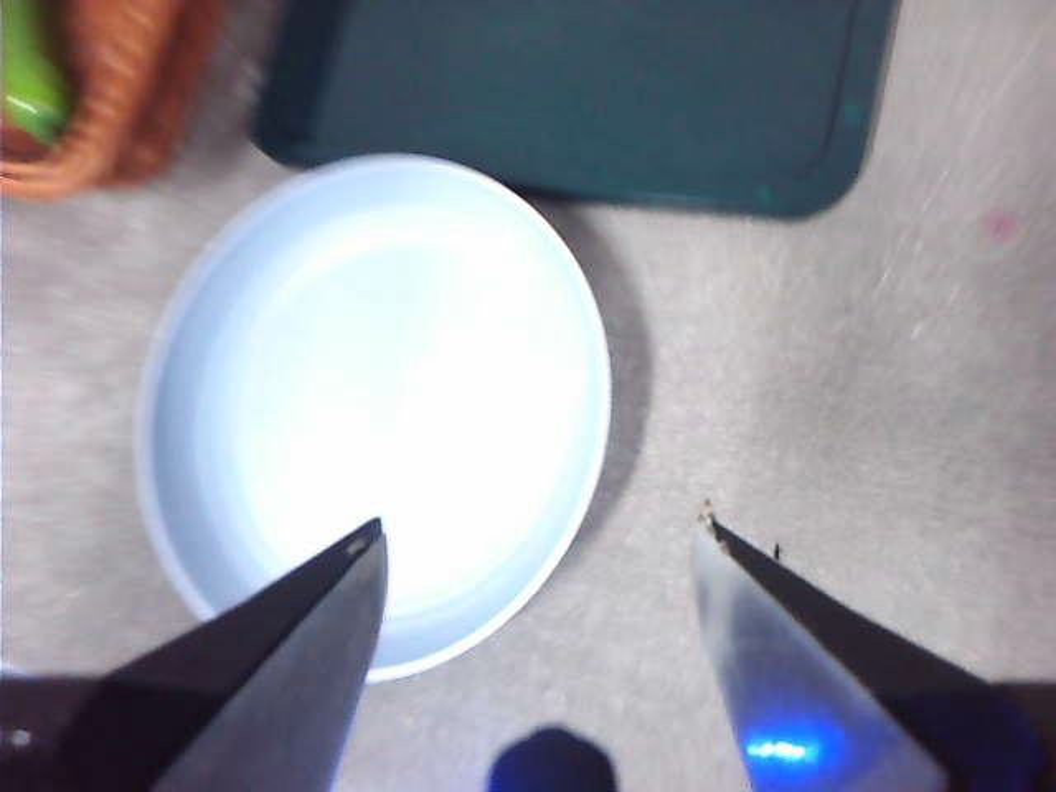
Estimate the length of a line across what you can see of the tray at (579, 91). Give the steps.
Actual size ~ 26.6 cm
Opposite edges: (256, 109), (876, 109)
Apparent size = 876 - 256 = 620 px
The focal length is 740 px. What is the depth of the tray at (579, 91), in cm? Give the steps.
Depth = focal length * actual size / apparent size = 740 * 26.6 / 620 = 31.7 cm
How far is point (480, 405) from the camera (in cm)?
29.5
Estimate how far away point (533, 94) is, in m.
0.308
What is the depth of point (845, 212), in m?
0.267
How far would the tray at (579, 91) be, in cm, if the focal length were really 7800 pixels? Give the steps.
Depth = focal length * actual size / apparent size = 7800 * 26.6 / 620 = 334.6 cm
